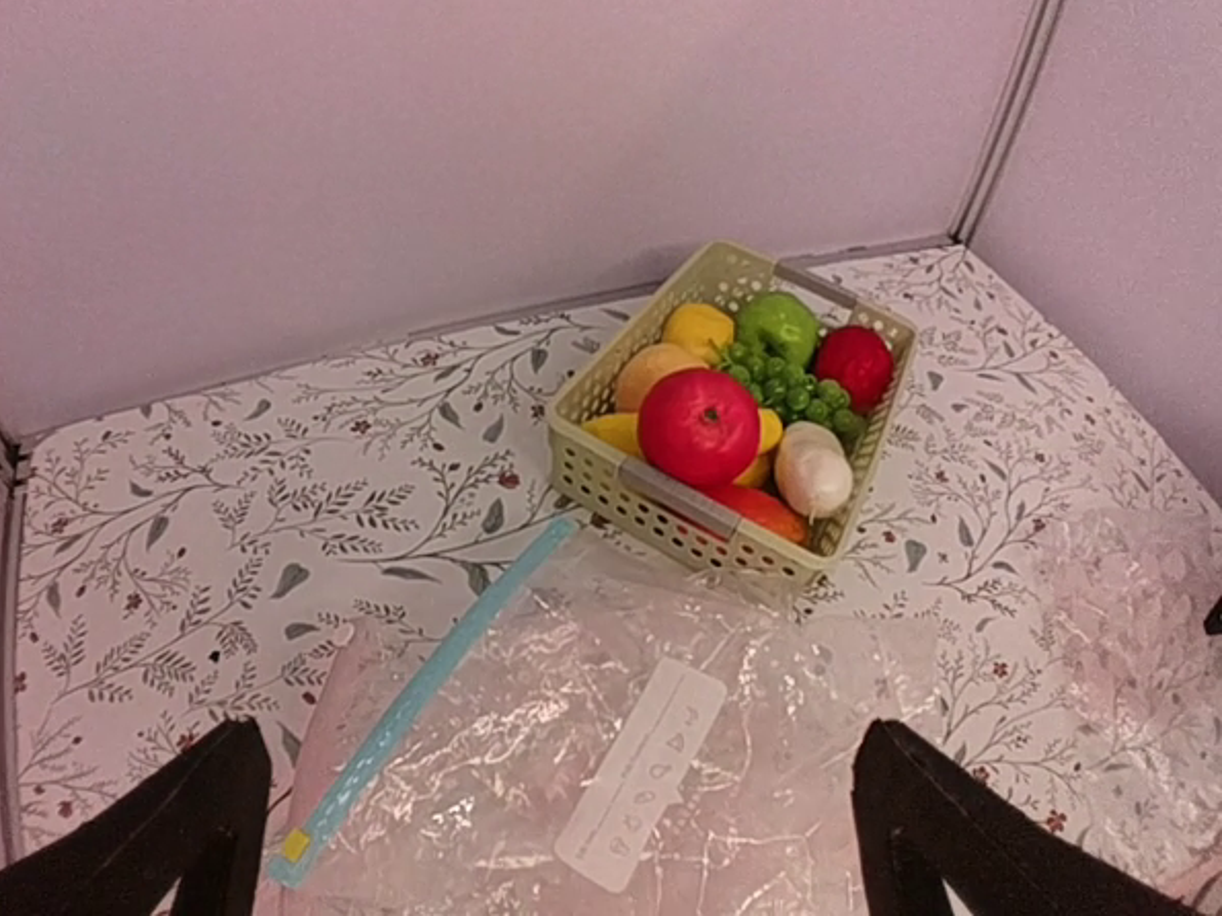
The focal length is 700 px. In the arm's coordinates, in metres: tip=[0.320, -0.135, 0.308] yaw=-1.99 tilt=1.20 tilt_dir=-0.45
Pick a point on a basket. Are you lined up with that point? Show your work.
Basket: pixel (668, 514)
Going straight down, the gripper lands at: (514, 890)
Error right in the image ~ 0.091 m
Error up in the image ~ 0.231 m
Image right, in the arm's axes = (cos(yaw), sin(yaw)) = (cos(-1.99), sin(-1.99)) = (-0.407, -0.913)
Image up, in the arm's axes = (-sin(yaw), cos(yaw)) = (0.913, -0.407)
Move = error right * image right + error up * image up = 0.091 * (-0.407, -0.913) + 0.231 * (0.913, -0.407) = (0.174, -0.177) m
Target = tip + move = (0.320, -0.135) + (0.174, -0.177) = (0.494, -0.312) m
Length of the move = sqrt(0.174**2 + (-0.177)**2) = 0.248 m
Lined up (within 0.02 m)? 0.248 >= 0.02, so no
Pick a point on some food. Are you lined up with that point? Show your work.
Food: pixel (699, 422)
Going straight down, the gripper lands at: (514, 890)
Error right in the image ~ 0.096 m
Error up in the image ~ 0.245 m
Image right, in the arm's axes = (cos(yaw), sin(yaw)) = (cos(-1.99), sin(-1.99)) = (-0.407, -0.913)
Image up, in the arm's axes = (-sin(yaw), cos(yaw)) = (0.913, -0.407)
Move = error right * image right + error up * image up = 0.096 * (-0.407, -0.913) + 0.245 * (0.913, -0.407) = (0.185, -0.187) m
Target = tip + move = (0.320, -0.135) + (0.185, -0.187) = (0.505, -0.322) m
Length of the move = sqrt(0.185**2 + (-0.187)**2) = 0.263 m
Lined up (within 0.02 m)? 0.263 >= 0.02, so no
